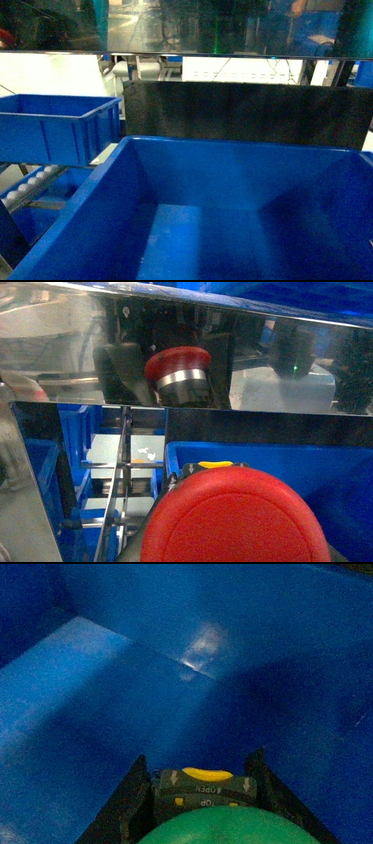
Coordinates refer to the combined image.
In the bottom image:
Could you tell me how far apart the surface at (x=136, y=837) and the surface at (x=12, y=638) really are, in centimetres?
41.4 centimetres
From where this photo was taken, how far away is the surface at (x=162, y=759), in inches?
12.5 inches
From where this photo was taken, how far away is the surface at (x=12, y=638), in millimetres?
406 millimetres
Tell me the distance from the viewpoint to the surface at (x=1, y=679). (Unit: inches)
14.3 inches
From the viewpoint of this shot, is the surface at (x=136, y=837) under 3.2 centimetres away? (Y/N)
N
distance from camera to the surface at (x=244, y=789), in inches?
3.4 inches
